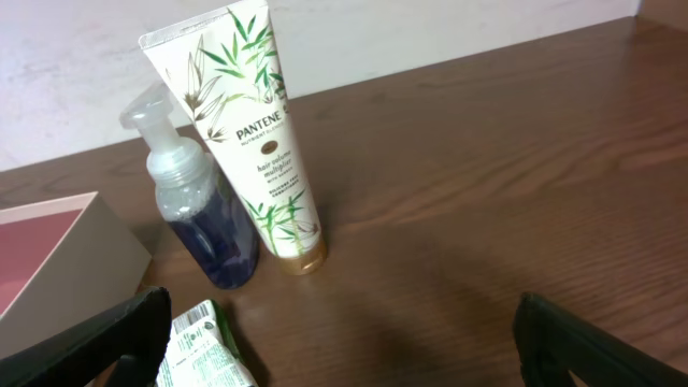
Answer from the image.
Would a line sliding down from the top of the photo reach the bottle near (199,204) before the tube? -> no
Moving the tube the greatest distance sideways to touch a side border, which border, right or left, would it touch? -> right
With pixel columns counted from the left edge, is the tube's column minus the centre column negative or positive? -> negative
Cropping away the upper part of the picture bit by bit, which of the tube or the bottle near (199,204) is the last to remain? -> the bottle
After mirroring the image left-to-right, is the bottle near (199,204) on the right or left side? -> right
